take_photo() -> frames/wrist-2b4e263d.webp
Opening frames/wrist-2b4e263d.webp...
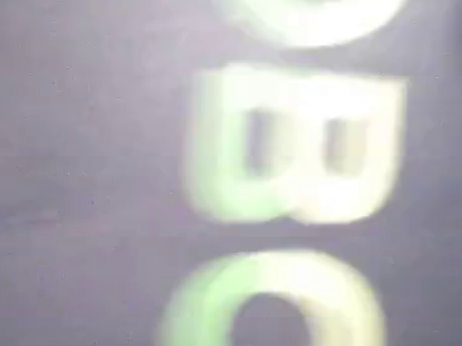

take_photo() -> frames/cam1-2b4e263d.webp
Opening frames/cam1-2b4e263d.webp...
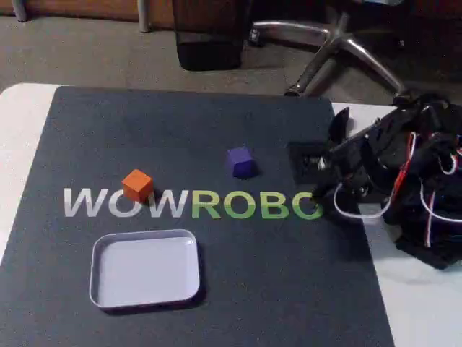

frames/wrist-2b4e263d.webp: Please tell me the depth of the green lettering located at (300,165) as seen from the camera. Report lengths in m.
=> 0.115m.
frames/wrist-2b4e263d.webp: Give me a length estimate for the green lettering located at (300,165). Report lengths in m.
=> 0.058m.
